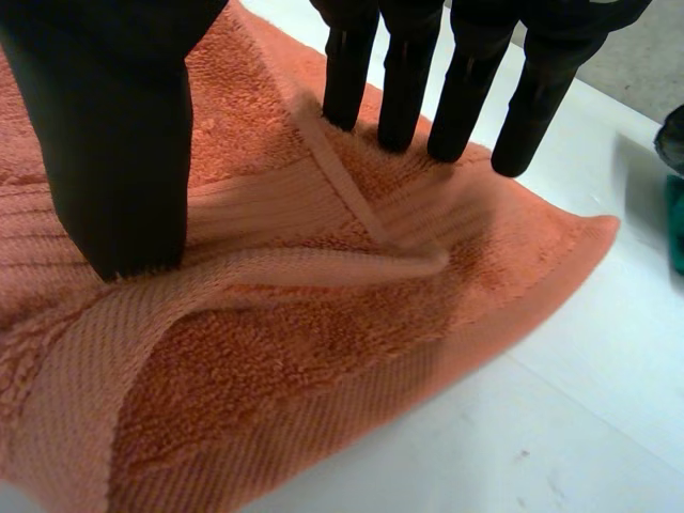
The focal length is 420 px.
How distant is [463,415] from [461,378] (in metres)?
0.011

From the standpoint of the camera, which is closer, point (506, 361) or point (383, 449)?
point (383, 449)

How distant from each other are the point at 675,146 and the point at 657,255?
0.311 feet

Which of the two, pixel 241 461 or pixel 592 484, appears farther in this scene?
pixel 592 484

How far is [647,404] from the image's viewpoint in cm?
15.6

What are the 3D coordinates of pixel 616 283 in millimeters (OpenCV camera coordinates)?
(138, 15, 207)

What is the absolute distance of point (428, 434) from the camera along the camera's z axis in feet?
0.389

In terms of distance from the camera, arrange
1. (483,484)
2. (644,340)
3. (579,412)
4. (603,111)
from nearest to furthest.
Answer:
1. (483,484)
2. (579,412)
3. (644,340)
4. (603,111)

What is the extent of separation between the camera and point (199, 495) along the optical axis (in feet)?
0.281

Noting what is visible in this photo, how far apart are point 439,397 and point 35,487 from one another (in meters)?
0.099

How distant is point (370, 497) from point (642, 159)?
402 millimetres

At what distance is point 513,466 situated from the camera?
0.120m

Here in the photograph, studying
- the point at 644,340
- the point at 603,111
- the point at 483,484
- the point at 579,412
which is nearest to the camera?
the point at 483,484

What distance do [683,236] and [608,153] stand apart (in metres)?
0.124

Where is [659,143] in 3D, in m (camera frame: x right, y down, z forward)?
(0.229, -0.078, 0.297)

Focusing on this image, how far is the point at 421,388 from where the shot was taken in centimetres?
12.1

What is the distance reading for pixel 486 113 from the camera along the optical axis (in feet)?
1.026

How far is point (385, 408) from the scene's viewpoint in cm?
11.3

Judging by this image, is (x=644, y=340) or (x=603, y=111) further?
(x=603, y=111)

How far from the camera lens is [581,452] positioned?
132mm

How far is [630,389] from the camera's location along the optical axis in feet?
0.521

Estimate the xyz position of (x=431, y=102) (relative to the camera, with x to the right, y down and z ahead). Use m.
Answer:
(0.064, -0.104, 0.289)

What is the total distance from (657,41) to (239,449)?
0.640 meters
